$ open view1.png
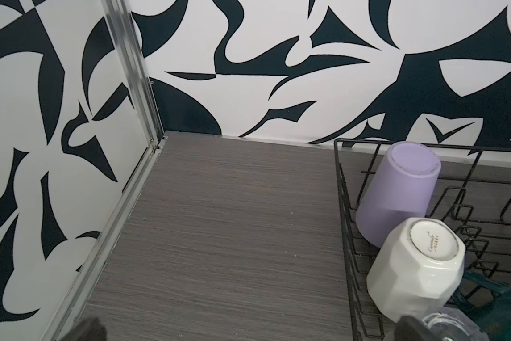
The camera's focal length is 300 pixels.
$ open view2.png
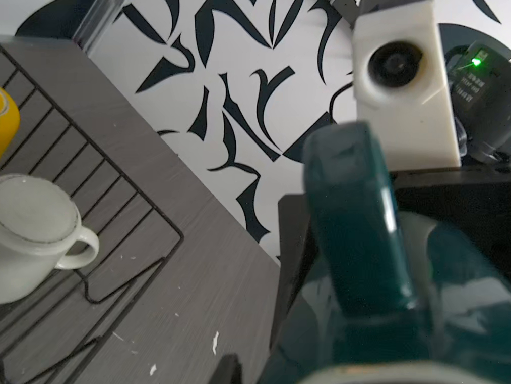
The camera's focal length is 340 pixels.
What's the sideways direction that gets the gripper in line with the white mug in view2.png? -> left
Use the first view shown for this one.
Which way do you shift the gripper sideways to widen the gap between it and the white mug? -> left
